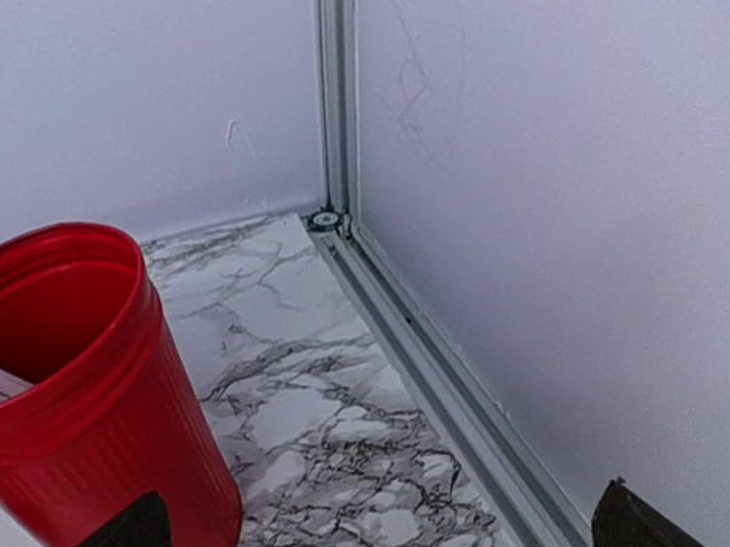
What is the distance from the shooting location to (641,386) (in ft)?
0.693

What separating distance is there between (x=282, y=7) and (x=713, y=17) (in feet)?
1.312

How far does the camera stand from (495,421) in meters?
0.339

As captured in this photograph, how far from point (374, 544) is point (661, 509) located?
152mm

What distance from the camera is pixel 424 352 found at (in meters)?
0.399

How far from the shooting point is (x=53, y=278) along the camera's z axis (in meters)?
0.190

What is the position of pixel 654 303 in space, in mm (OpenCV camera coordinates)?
(132, 14, 196)

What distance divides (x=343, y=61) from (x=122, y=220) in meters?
0.282

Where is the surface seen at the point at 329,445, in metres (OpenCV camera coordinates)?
(-0.021, 0.100, 0.273)

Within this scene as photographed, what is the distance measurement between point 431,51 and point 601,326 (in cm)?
22.1

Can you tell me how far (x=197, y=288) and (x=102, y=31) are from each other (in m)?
0.259

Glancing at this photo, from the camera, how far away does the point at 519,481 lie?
293 mm

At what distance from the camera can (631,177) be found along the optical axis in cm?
19.3

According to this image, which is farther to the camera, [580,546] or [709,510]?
[580,546]

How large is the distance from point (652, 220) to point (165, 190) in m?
0.450

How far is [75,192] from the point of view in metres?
0.438

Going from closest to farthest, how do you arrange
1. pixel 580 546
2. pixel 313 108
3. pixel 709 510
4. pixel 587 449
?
pixel 709 510, pixel 580 546, pixel 587 449, pixel 313 108

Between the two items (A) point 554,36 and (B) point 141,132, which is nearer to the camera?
(A) point 554,36

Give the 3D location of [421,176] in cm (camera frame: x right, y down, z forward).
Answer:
(4.6, -7.8, 38.8)

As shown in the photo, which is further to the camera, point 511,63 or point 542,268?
point 542,268

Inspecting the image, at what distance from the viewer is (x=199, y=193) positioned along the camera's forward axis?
498mm

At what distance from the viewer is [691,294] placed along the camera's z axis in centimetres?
17.4

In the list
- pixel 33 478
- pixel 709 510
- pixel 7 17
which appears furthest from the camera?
pixel 7 17
